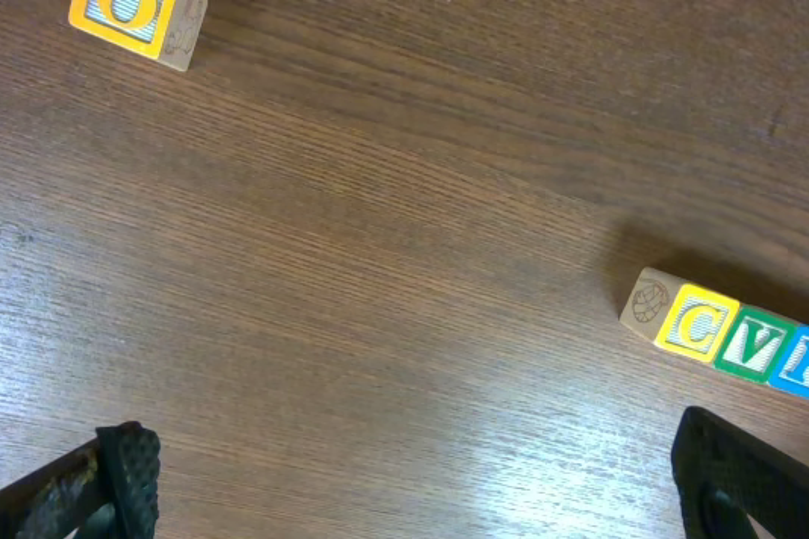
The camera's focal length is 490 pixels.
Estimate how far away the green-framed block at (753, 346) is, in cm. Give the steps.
Real size ≈ 3.0 cm
Endpoints: (740, 376), (769, 314)
Apparent size = sqrt((769 - 740)^2 + (376 - 314)^2) = 68 px
Depth = focal length * real size / apparent size = 490 * 3.0 / 68 = 21.6 cm
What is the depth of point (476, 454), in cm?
25.0
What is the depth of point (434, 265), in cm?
22.5
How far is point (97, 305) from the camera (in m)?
0.217
